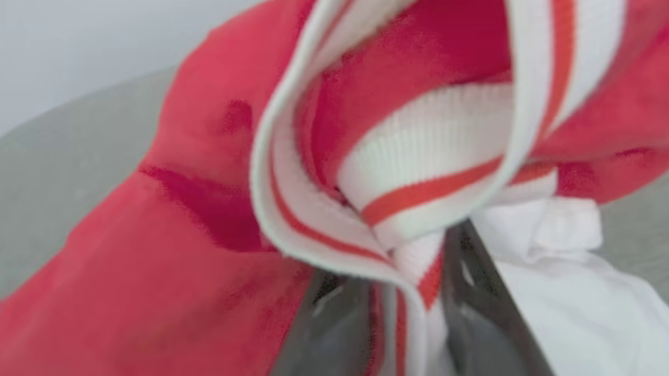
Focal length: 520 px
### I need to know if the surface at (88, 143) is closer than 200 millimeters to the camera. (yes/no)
no

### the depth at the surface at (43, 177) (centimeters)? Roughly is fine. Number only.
32

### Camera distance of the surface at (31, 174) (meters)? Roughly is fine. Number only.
0.33

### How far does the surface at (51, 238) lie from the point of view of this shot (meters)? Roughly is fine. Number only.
0.29

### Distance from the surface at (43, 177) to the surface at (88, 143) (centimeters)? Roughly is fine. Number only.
3

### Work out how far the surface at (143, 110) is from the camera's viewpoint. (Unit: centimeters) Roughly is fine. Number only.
32

